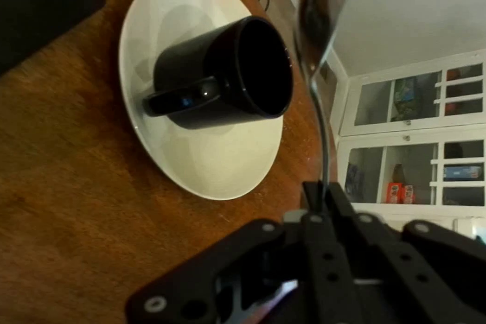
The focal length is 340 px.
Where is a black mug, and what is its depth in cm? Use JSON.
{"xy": [222, 73], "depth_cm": 25.2}
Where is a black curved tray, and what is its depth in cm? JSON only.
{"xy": [13, 41], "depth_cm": 20.5}
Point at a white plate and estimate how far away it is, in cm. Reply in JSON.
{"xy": [217, 167], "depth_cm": 35.4}
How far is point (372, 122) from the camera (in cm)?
224.8
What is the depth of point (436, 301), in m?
0.078
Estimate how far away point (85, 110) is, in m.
0.260
